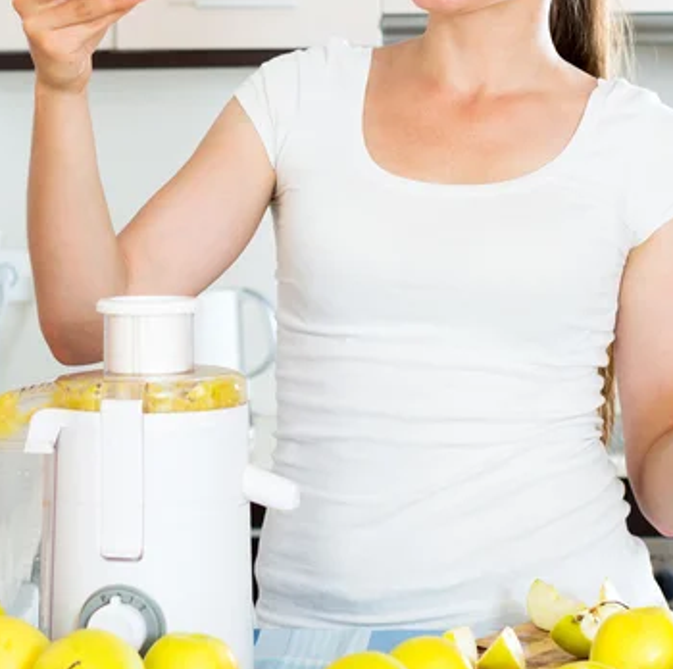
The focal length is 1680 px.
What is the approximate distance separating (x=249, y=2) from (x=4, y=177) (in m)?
0.63

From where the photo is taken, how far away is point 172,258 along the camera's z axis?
1.51 metres

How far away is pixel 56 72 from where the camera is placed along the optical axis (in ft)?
4.27

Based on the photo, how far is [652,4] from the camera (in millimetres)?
2548

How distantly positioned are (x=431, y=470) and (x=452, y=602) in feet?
0.36

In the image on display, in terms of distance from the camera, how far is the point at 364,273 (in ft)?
4.72

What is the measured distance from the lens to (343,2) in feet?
8.32

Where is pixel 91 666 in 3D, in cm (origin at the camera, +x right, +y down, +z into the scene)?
(-13, 18, 91)

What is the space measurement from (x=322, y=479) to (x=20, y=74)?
64.9 inches

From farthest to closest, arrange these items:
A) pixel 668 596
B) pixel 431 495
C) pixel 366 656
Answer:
pixel 668 596 → pixel 431 495 → pixel 366 656

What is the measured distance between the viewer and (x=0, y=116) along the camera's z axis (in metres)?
2.90

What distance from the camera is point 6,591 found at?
112 centimetres

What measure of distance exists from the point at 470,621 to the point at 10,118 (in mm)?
1815

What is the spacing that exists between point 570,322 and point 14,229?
164 cm

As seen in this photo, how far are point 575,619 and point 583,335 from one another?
43 cm

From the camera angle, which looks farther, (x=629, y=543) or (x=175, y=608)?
(x=629, y=543)

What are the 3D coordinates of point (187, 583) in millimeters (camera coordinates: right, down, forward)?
(-89, 149, 1016)

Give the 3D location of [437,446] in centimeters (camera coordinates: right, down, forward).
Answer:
(8, 9, 141)

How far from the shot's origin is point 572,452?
1.45 metres

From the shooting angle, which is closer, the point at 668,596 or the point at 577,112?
the point at 577,112

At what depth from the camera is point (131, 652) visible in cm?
93

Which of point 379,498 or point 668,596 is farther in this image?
point 668,596

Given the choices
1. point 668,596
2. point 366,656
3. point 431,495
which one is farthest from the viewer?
point 668,596
